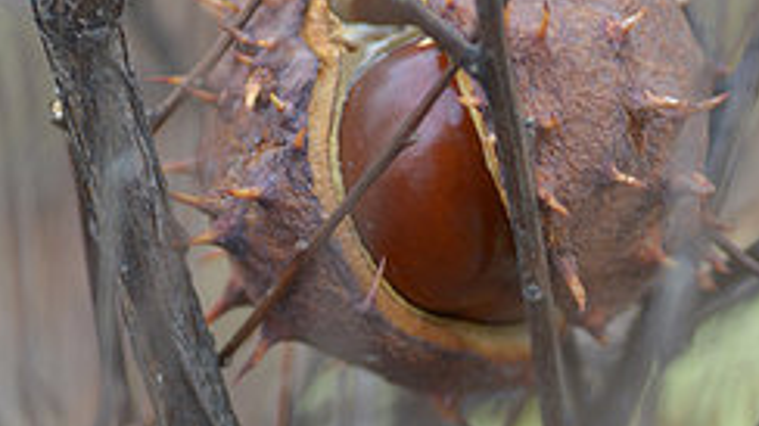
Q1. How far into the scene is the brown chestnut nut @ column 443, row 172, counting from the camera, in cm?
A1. Its depth is about 31.2 centimetres.

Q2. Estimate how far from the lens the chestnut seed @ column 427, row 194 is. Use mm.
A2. That's 312 millimetres.

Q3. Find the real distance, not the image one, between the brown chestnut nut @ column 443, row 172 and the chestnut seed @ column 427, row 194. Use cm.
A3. roughly 0.3 centimetres

